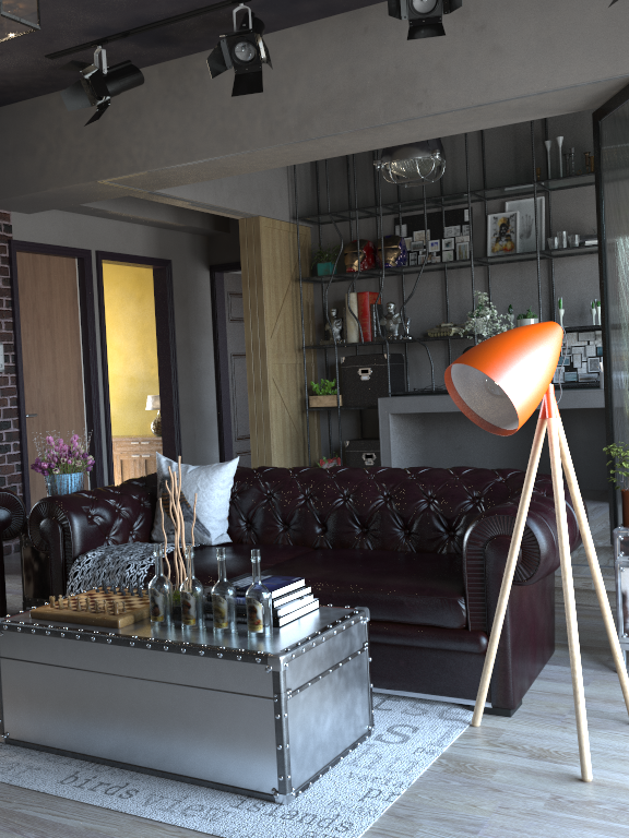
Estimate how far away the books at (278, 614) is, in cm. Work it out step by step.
Opposite edges: (238, 613), (319, 606)
Actual size ≈ 29.4 cm
Size in pixels = √((319 - 238)² + (613 - 606)²) = 81 px
Focal length ≈ 970 px
Distance from the camera = focal length · actual size / size in pixels = 970 · 29.4 / 81 = 352.1 cm
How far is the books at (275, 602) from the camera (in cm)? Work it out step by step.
Opposite edges: (240, 604), (310, 594)
Actual size ≈ 25.7 cm
Size in pixels = √((310 - 240)² + (604 - 594)²) = 71 px
Distance from the camera = focal length · actual size / size in pixels = 970 · 25.7 / 71 = 351.1 cm
